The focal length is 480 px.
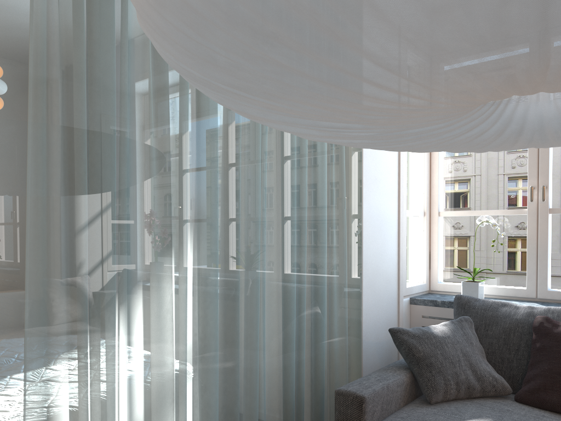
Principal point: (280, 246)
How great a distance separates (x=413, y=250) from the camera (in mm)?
35371

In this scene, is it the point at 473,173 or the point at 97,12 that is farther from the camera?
the point at 473,173

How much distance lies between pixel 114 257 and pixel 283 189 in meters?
0.89

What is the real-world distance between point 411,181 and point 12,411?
35963mm

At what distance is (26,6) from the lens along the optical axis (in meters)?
1.30

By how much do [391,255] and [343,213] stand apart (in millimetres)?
606

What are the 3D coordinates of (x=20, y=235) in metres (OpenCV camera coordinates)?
(-0.70, -0.03, 1.30)

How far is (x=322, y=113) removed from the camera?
87 centimetres

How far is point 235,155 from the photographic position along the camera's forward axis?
6.32ft

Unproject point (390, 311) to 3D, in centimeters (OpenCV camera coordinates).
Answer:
(68, 40, 300)

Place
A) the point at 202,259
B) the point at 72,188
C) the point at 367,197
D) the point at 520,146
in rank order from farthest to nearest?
the point at 367,197, the point at 202,259, the point at 72,188, the point at 520,146

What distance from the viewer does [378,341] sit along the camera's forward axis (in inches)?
114

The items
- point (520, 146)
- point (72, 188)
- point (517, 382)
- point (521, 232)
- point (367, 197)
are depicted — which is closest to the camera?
point (520, 146)

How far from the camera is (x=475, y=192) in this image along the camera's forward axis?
58.8 metres

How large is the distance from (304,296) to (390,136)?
4.44 feet

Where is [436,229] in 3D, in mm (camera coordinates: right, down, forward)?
(1098, -120, 3412)

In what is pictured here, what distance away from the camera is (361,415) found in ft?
6.70

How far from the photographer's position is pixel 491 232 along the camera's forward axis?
57528 mm

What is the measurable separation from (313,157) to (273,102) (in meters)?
1.49

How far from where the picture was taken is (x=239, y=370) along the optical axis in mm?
1962

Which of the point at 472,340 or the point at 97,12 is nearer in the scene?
the point at 97,12

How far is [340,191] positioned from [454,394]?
114 centimetres

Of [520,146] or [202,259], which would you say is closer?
[520,146]
